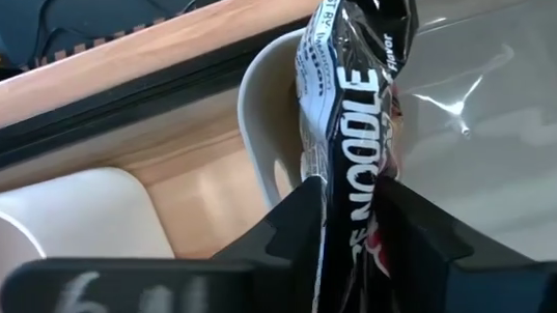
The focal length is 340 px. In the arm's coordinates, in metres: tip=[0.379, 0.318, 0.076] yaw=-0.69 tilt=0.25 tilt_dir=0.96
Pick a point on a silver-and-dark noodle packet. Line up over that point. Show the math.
Silver-and-dark noodle packet: pixel (351, 68)
Going straight down, the gripper lands at: (354, 193)
Error right in the picture ≈ -0.002 m
Error up in the picture ≈ 0.037 m
Picture right, in the arm's axes = (cos(yaw), sin(yaw)) = (cos(-0.69), sin(-0.69)) = (0.771, -0.637)
Picture up, in the arm's axes = (-sin(yaw), cos(yaw)) = (0.637, 0.771)
Move = error right × picture right + error up × picture up = -0.002 × (0.771, -0.637) + 0.037 × (0.637, 0.771) = (0.022, 0.030) m
Goal = tip + move = (0.379, 0.318) + (0.022, 0.030) = (0.401, 0.348) m
Distance to move = √(0.022² + 0.030²) = 0.037 m
Lined up to begin with (within 0.02 m)? 0.037 ≥ 0.02, so no
